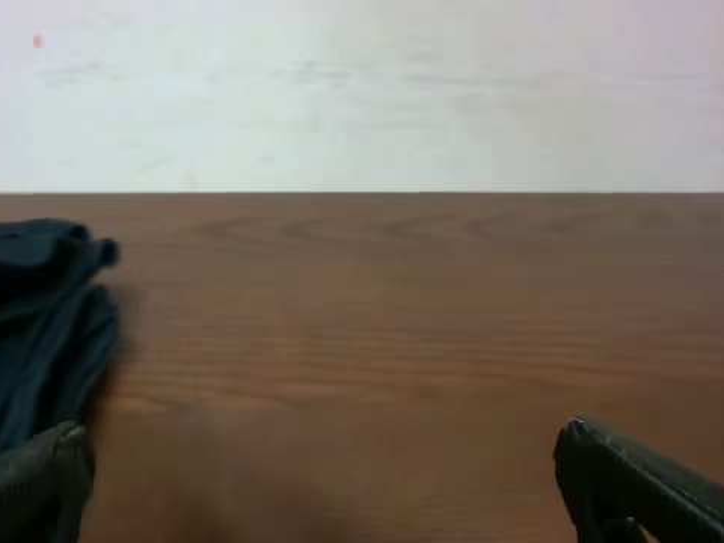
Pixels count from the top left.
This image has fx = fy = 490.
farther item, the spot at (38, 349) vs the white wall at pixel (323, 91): white wall at pixel (323, 91)
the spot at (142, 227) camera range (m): 0.508
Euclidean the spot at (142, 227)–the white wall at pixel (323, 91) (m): 0.255
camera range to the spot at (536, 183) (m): 0.676
